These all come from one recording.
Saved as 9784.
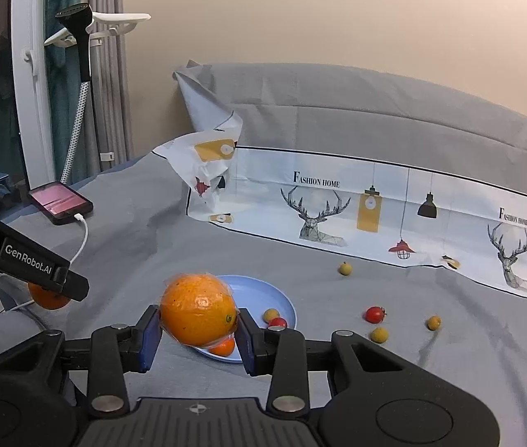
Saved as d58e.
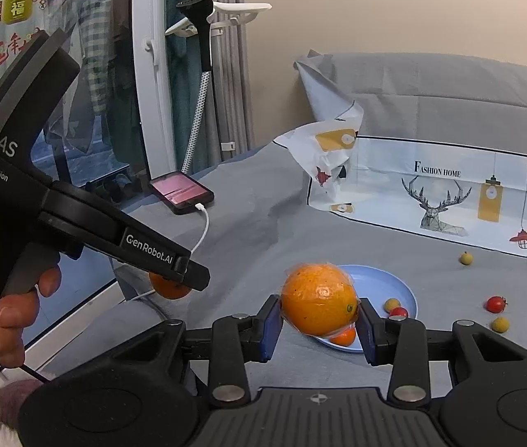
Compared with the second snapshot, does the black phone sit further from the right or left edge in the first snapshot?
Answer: right
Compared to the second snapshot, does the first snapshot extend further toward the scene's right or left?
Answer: right
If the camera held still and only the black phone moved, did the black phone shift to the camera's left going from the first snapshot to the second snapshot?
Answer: no
